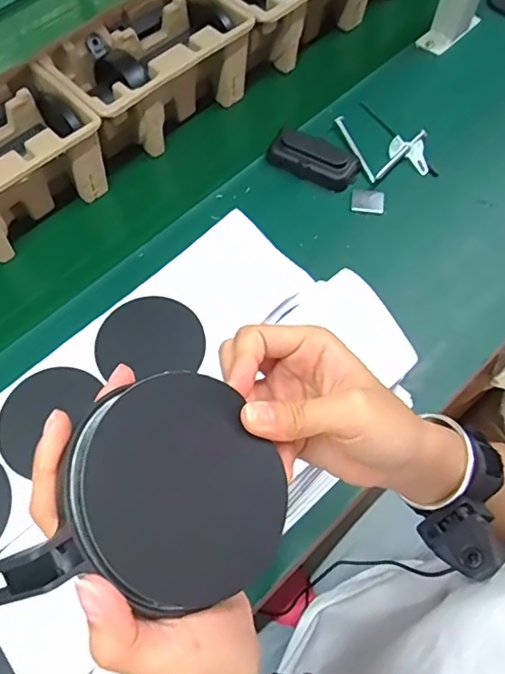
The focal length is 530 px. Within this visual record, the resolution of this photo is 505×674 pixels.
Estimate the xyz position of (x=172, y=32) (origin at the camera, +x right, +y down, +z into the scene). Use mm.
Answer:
(-102, -385, 662)

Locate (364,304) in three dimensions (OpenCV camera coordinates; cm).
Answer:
(10.0, -3.0, 49.1)

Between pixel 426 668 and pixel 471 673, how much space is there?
0.103ft

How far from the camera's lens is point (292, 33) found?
2.306 ft

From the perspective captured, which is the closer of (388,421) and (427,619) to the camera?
(388,421)

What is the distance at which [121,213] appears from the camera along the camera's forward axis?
0.70m

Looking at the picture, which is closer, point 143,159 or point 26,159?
point 26,159

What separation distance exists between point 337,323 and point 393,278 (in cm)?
13.0

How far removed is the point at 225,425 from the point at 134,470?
4.9 centimetres

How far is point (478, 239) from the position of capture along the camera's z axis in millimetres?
632

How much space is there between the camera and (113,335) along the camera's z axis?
0.46m

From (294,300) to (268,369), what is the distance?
0.609 ft

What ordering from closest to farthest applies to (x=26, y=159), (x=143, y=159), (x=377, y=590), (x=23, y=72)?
1. (x=377, y=590)
2. (x=26, y=159)
3. (x=23, y=72)
4. (x=143, y=159)

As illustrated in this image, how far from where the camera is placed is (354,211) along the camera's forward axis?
625mm

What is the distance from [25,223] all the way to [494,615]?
1.981 ft

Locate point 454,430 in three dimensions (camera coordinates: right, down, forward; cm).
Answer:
(12.5, 5.8, 34.3)

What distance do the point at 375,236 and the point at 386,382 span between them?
20.2cm

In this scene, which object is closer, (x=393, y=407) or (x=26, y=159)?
(x=393, y=407)

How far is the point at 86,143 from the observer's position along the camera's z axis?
0.57 m

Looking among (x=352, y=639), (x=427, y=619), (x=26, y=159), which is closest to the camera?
(x=427, y=619)

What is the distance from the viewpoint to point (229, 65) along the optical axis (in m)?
0.66

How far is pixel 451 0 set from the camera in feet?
2.34

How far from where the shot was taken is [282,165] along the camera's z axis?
64.2 cm
